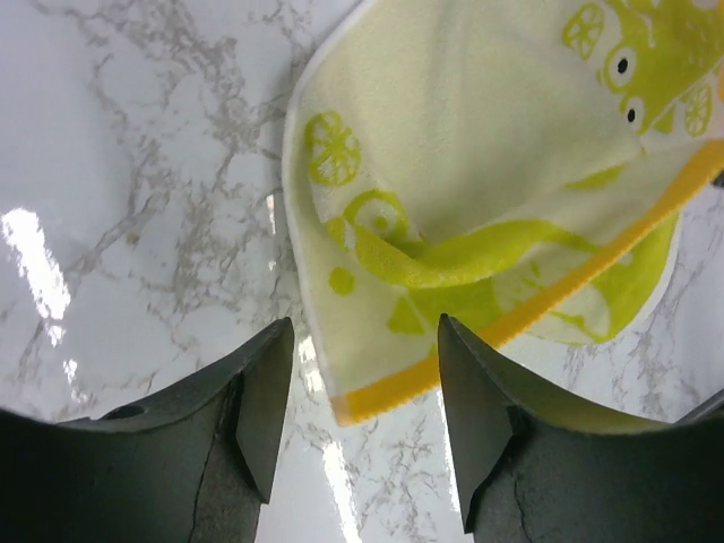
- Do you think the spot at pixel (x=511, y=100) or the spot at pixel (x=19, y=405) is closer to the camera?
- The spot at pixel (x=19, y=405)
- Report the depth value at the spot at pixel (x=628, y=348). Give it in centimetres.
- 37.1 cm
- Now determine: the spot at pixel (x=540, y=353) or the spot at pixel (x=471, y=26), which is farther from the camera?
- The spot at pixel (x=540, y=353)
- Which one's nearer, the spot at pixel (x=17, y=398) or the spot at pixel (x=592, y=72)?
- The spot at pixel (x=17, y=398)
